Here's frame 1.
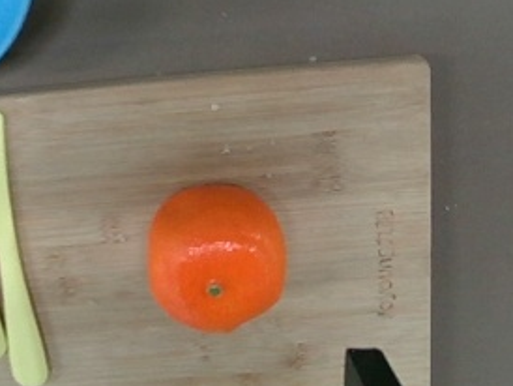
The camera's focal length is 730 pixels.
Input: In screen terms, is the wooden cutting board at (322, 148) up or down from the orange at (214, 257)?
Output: up
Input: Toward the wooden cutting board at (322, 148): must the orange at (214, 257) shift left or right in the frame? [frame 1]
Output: right
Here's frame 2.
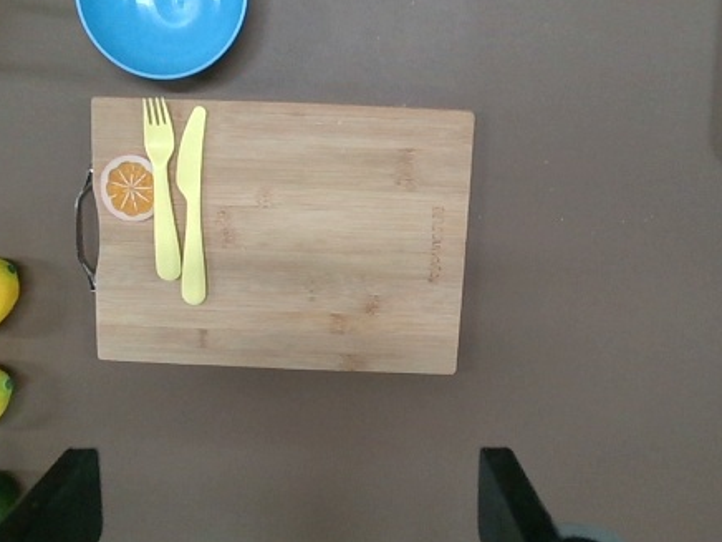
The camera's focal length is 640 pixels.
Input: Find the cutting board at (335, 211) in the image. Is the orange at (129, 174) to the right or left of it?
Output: left
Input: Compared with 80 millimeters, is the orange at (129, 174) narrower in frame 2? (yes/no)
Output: yes
